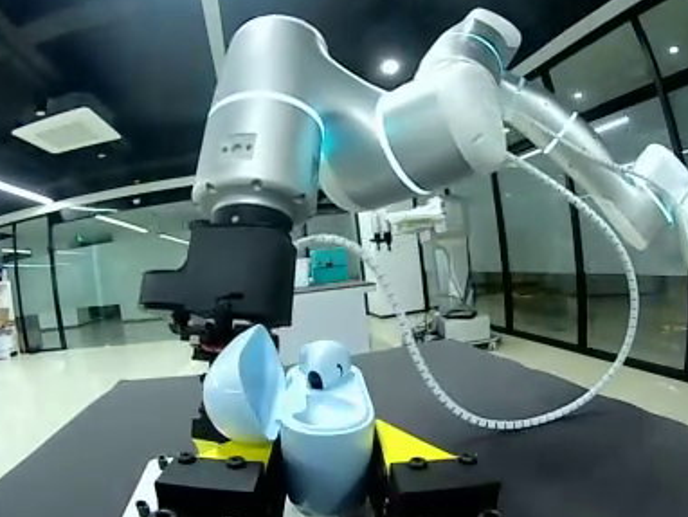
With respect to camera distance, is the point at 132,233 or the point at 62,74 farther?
the point at 132,233

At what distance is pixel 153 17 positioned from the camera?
6.985 ft

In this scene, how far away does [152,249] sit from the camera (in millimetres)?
4643

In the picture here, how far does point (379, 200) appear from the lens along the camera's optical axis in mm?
343

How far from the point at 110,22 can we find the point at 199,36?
757 mm

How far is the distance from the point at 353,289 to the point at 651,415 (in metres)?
2.43

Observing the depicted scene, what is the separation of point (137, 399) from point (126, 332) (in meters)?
4.70

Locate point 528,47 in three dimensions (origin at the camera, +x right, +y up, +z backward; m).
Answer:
(1.554, 1.806, -2.577)

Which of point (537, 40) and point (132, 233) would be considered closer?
point (537, 40)

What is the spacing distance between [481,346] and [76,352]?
4873 millimetres

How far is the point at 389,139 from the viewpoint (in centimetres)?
30.1

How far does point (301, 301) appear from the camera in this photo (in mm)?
2572

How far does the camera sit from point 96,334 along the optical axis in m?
4.32

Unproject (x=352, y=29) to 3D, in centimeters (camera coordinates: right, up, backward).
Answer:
(7.3, 190.5, -274.4)

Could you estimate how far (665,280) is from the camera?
172.1 centimetres

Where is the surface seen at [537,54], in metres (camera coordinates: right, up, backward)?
(1.542, 1.652, -2.435)

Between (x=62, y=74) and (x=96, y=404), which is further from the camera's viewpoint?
(x=62, y=74)

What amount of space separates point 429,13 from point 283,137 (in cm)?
307.1

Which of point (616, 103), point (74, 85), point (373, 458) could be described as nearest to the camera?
point (373, 458)

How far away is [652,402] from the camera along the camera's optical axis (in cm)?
129.0

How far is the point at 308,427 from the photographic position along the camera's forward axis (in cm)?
9.0

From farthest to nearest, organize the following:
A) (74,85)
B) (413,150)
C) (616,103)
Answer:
(74,85) > (616,103) > (413,150)

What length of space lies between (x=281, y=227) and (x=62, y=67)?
3464mm
